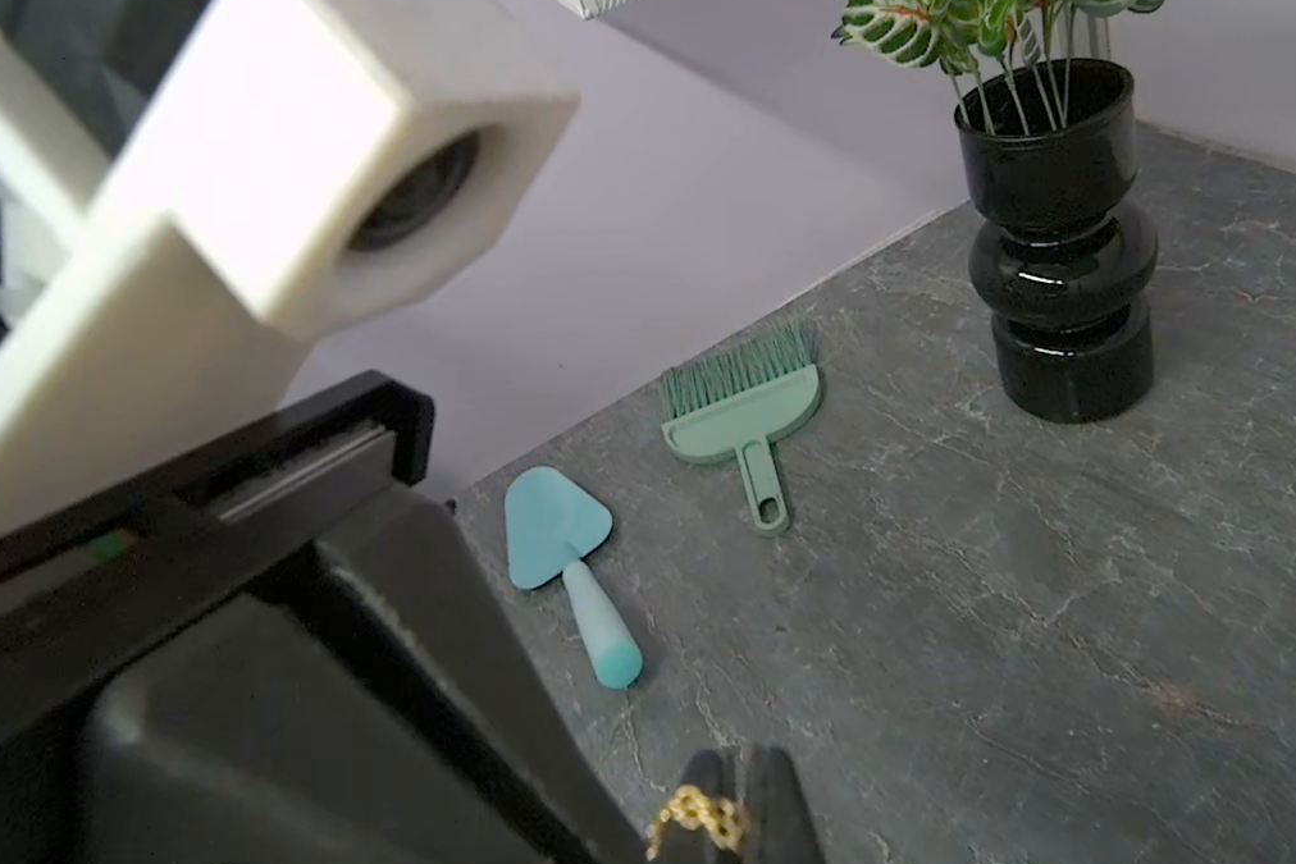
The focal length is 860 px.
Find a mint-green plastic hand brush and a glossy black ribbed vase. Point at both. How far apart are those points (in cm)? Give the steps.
Mint-green plastic hand brush: pixel (742, 394), depth ≈ 62.8 cm
Glossy black ribbed vase: pixel (1067, 240), depth ≈ 46.2 cm
Offset in the image plane ≈ 19.4 cm
Depth offset = 62.8 - 46.2 = 16.6 cm
Total distance = √(offset in the image plane² + depth offset²) = √(19.4² + 16.6²) = 25.5 cm
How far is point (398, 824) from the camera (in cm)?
9.1
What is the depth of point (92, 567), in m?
0.10
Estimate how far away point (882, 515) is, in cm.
50.7
